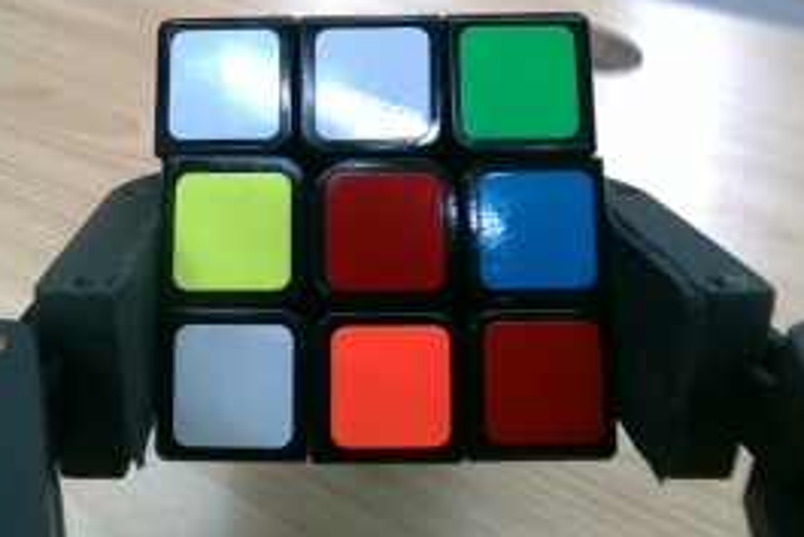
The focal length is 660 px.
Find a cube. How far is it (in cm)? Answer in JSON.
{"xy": [380, 232], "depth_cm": 8.4}
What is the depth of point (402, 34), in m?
0.09
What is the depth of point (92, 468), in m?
0.07
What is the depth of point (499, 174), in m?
0.08
